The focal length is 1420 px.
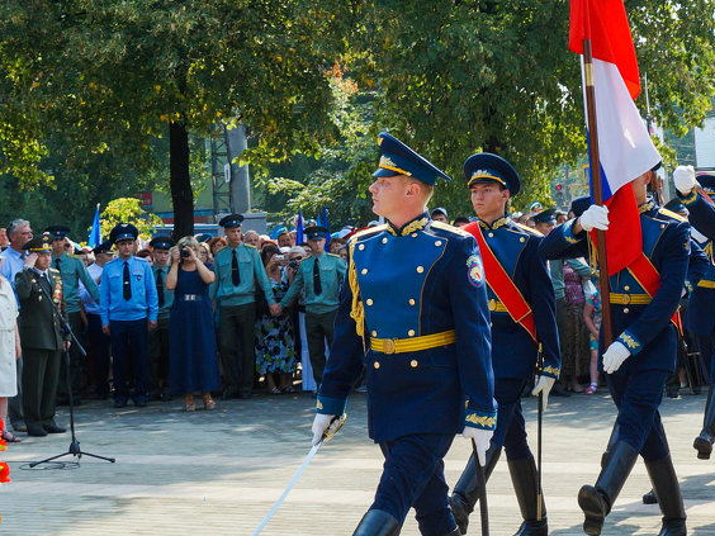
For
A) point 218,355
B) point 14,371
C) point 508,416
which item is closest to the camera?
point 508,416

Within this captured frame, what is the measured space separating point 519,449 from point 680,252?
1.42 metres

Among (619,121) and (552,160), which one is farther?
(552,160)

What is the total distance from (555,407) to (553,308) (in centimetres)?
732

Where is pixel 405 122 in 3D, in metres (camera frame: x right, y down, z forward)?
(0.73, -2.23, 21.66)

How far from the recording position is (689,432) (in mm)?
12275

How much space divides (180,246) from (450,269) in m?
11.4

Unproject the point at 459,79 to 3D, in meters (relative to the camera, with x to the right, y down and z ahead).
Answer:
(1.49, -2.75, 20.57)

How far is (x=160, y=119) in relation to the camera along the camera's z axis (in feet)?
72.4

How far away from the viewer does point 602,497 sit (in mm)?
6821

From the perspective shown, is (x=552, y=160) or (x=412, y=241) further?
(x=552, y=160)

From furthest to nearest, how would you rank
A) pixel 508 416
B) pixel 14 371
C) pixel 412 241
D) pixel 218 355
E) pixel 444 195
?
1. pixel 444 195
2. pixel 218 355
3. pixel 14 371
4. pixel 508 416
5. pixel 412 241

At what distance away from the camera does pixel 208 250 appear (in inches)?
714

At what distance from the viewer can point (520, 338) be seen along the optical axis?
25.9ft

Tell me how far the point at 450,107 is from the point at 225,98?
10.9 ft

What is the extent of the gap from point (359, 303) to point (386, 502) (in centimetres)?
91

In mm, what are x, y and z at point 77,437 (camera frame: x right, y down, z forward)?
(-2713, 1653, 14169)

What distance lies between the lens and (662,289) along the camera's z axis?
7621 millimetres

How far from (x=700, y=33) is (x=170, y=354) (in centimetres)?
1034

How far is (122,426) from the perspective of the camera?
14999 mm

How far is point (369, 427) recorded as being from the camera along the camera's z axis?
5.82 meters

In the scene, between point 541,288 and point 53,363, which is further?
point 53,363

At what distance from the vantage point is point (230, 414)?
51.3 ft
